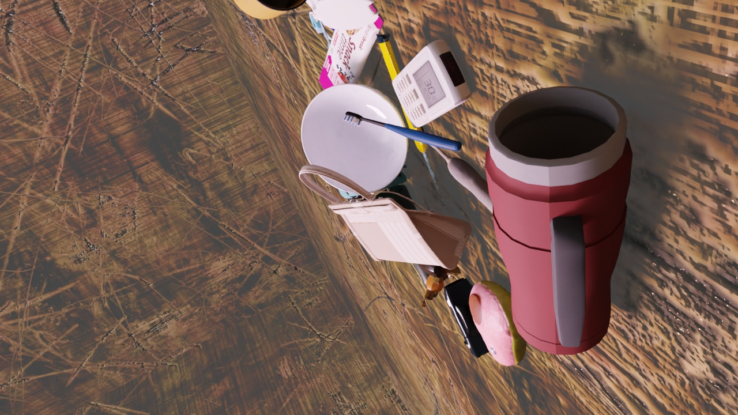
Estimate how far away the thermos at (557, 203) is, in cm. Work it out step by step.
Edge pixels: (557, 87), (557, 354)
True span parallel to the image plane ≈ 18.4 cm
Span in pixels = 354 - 87 = 267 px
Focal length ≈ 530 px
Distance from the camera = focal length * true span / span in pixels = 530 * 18.4 / 267 = 36.5 cm
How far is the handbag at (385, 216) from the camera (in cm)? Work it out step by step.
Edge pixels: (298, 176), (467, 241)
True span parallel to the image plane ≈ 22.9 cm
Span in pixels = sqrt((467 - 298)^2 + (241 - 176)^2) = 181 px
Distance from the camera = focal length * true span / span in pixels = 530 * 22.9 / 181 = 67.1 cm
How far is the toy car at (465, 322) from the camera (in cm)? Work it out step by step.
Edge pixels: (458, 279), (476, 357)
True span parallel to the image plane ≈ 11.3 cm
Span in pixels = sqrt((476 - 458)^2 + (357 - 279)^2) = 80 px
Distance from the camera = focal length * true span / span in pixels = 530 * 11.3 / 80 = 74.9 cm
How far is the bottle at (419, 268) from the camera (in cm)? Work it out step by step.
Edge pixels: (379, 193), (425, 285)
True span parallel to the image plane ≈ 16.0 cm
Span in pixels = sqrt((425 - 379)^2 + (285 - 193)^2) = 103 px
Distance from the camera = focal length * true span / span in pixels = 530 * 16.0 / 103 = 82.3 cm
